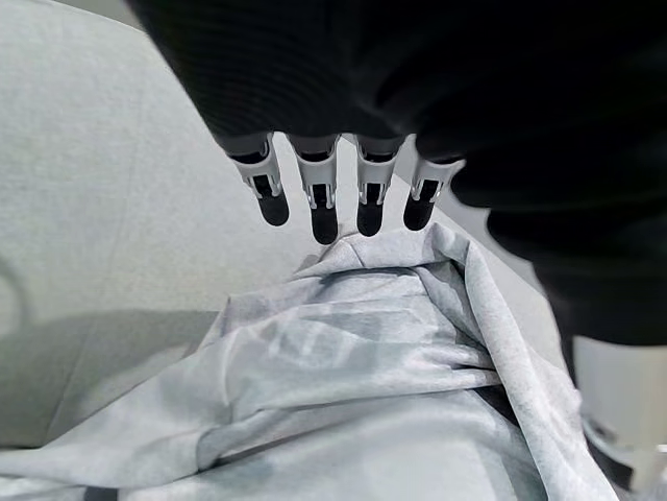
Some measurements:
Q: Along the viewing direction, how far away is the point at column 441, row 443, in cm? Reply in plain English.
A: 18.2 cm from the camera.
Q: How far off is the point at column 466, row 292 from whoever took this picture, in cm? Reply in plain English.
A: 23.1 cm or so.
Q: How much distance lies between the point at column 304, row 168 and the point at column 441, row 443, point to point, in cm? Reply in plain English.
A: 16.2 cm or so.
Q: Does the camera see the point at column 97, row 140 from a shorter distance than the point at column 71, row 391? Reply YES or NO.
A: NO.
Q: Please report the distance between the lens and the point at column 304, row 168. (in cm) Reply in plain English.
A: About 13.7 cm.
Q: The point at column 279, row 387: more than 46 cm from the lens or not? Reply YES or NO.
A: NO.
